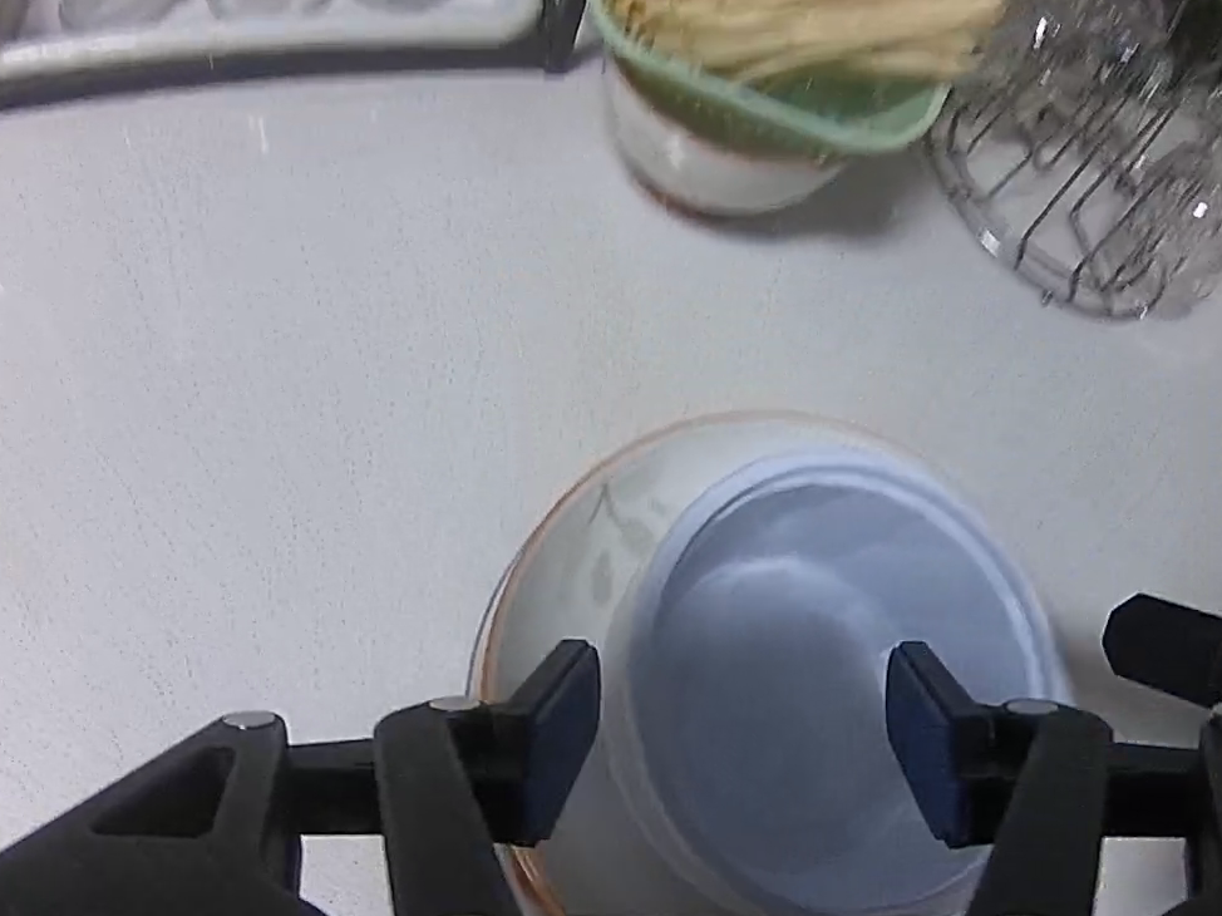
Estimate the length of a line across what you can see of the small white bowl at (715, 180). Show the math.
Real span ≈ 8.4 cm
Edge pixels: (607, 117), (801, 200)
Span in the image = √((801 − 607)² + (200 − 117)²) = 211 px
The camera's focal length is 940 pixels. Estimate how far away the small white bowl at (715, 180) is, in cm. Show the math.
Distance = focal length × real span / span in the image = 940 × 8.4 / 211 = 37.4 cm
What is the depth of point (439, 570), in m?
0.286
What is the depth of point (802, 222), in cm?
41.6
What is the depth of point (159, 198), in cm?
30.3
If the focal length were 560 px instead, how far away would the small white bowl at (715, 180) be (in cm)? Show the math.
Distance = focal length × real span / span in the image = 560 × 8.4 / 211 = 22.3 cm
